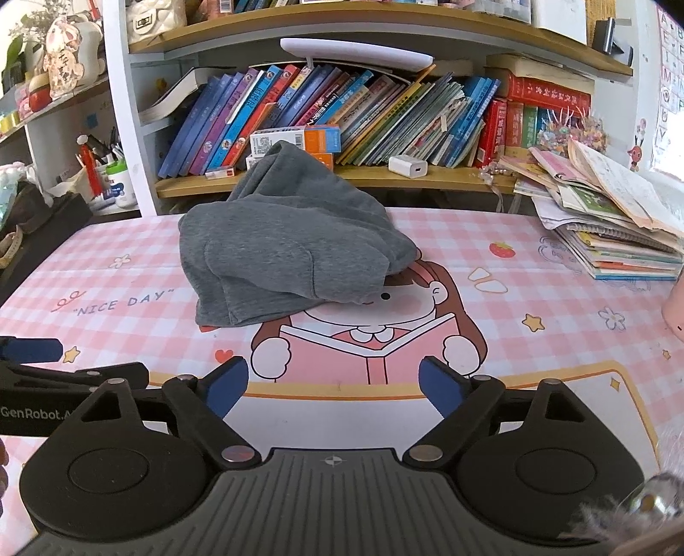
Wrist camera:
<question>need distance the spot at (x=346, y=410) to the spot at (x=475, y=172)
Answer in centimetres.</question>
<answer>49</answer>
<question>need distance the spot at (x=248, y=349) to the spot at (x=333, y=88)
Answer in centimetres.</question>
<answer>43</answer>
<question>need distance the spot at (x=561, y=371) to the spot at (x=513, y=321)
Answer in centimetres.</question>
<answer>7</answer>
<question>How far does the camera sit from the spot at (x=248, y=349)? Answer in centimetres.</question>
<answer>27</answer>
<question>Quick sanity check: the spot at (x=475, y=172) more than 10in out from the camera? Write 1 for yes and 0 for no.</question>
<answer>1</answer>
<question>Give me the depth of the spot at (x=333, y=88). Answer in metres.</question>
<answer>0.45</answer>
